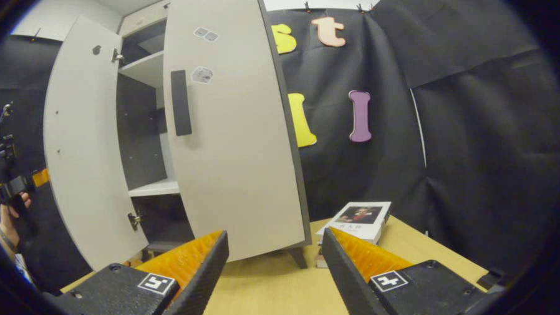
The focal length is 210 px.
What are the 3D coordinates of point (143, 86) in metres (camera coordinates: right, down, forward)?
(-0.502, -0.299, 0.569)

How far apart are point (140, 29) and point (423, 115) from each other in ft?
4.22

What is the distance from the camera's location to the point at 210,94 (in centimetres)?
39.3

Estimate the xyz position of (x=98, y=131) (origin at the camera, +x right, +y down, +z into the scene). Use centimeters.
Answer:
(-45.9, -7.2, 34.7)

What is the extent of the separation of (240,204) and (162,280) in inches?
14.88

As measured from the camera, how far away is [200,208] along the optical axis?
1.335 ft

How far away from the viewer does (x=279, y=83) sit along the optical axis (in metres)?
0.44

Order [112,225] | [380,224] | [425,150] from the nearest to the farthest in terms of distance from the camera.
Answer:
[112,225], [380,224], [425,150]

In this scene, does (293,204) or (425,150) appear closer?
(293,204)

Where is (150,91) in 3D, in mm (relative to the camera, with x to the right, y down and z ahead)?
(-503, -293, 621)

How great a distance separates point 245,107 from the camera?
0.42 meters

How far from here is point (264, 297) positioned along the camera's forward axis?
0.38 meters

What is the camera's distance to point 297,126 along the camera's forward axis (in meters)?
0.88

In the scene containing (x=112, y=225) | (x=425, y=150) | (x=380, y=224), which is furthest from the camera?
(x=425, y=150)

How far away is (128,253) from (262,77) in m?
0.64

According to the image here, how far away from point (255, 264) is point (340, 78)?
0.98 m

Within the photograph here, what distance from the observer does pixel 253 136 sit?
0.43 m

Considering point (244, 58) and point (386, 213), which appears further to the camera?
point (386, 213)

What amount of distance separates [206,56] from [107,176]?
1.396 ft

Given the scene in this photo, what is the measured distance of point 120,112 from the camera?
441 mm

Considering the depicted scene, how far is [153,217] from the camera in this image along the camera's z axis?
55.0 cm

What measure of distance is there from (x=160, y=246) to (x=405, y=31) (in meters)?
1.50

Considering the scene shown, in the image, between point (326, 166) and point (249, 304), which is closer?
point (249, 304)
